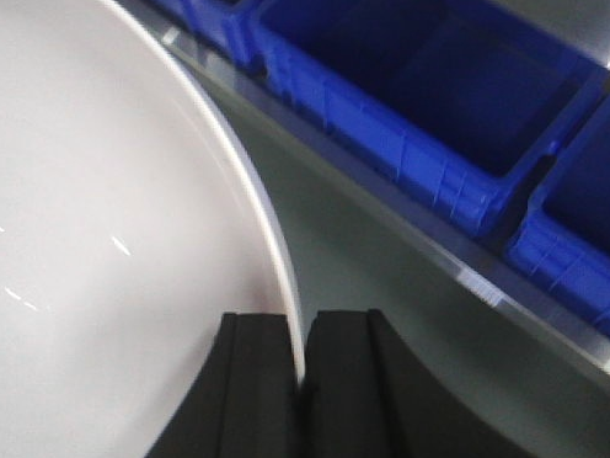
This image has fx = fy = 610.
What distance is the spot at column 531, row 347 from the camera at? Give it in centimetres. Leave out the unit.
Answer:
110.8
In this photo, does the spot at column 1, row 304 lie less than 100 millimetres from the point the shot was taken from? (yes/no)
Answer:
No.
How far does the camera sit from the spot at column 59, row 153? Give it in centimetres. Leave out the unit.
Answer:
16.6
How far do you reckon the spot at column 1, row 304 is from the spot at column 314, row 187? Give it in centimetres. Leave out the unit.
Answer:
111.6
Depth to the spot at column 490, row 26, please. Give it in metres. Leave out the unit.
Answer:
0.953
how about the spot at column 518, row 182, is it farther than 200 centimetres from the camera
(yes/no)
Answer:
No.
